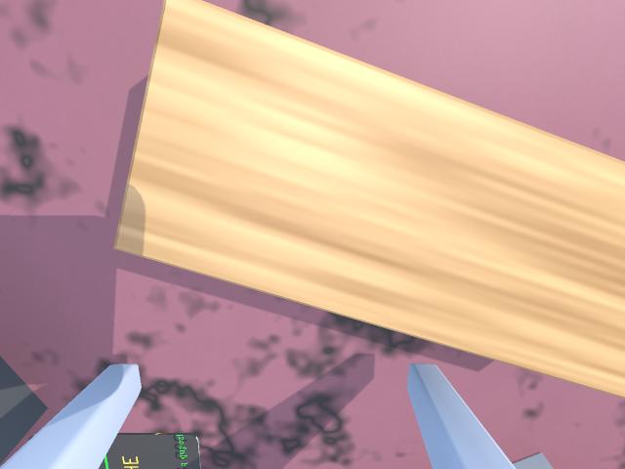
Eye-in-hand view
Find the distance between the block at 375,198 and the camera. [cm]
roughly 7.2 centimeters
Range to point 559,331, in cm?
roughly 8.2 centimeters
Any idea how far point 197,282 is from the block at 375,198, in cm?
roughly 6.2 centimeters
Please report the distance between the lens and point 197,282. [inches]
roughly 4.4 inches
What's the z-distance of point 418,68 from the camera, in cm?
roughly 9.5 centimeters
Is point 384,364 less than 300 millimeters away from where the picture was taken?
yes
